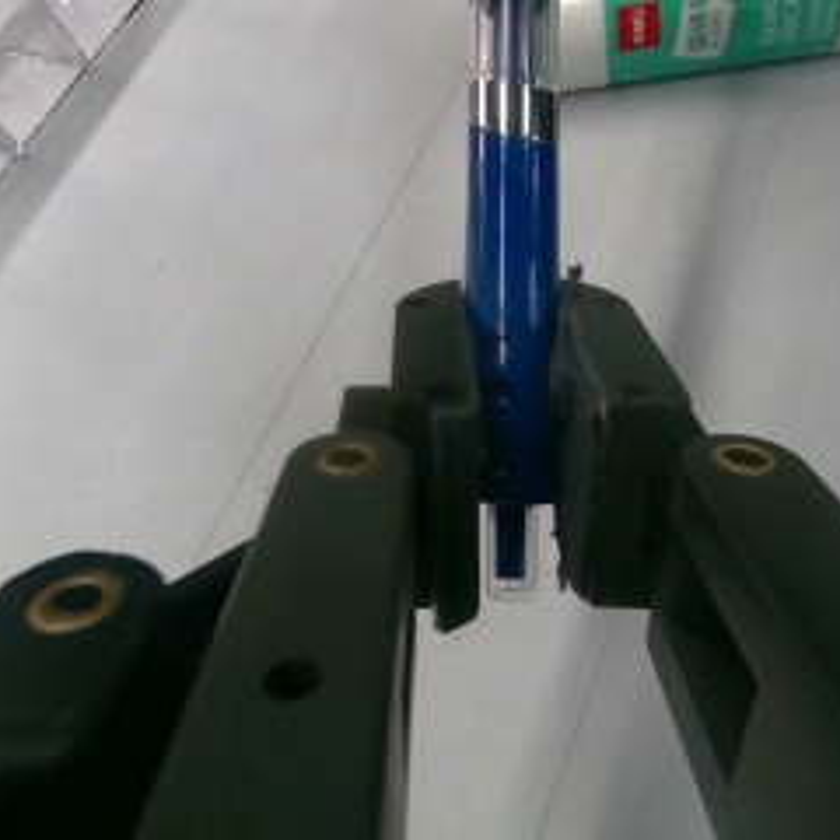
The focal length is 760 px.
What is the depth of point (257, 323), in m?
0.201
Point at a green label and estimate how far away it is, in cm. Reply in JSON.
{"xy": [782, 33], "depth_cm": 18.6}
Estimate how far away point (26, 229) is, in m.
0.239
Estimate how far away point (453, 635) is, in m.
0.154
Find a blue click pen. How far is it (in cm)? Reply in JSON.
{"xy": [526, 348], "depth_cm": 10.5}
